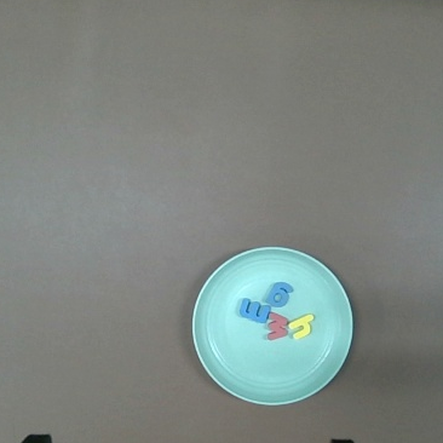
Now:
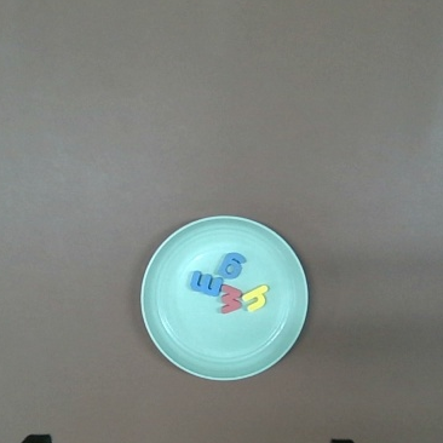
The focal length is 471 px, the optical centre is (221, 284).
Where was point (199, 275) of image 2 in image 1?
[247, 302]
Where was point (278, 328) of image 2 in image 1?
[323, 356]
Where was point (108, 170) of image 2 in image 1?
[167, 201]
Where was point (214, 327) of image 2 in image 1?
[260, 353]
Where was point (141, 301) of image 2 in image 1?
[192, 325]
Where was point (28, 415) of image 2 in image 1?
[78, 429]
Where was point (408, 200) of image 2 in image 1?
out of view
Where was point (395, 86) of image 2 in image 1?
[441, 129]
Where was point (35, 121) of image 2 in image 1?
[103, 155]
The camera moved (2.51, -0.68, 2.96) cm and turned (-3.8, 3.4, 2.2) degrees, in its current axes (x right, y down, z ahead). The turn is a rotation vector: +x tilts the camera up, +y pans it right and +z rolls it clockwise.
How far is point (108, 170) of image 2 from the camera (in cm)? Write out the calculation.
In image 1: (167, 201)
Lens distortion: small
With the camera's turn undone = (167, 201) rotated by (3.8, -3.4, -2.2) degrees = (134, 170)
Disparity in x = 134 - 108 = 26 px
Pixels from centre = 134 - 221 = -87 px
Depth = (focal length * move right - pixels from centre * move ahead) / disparity = (471 * 2.51 - (-87) * 2.96) / 26 = (1182.21 - (-257.52)) / 26 = 1439.73 / 26 = 55.4 cm
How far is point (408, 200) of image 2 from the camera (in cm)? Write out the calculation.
In image 1: out of view, so can't triangulate
Depth: about 57.7 cm
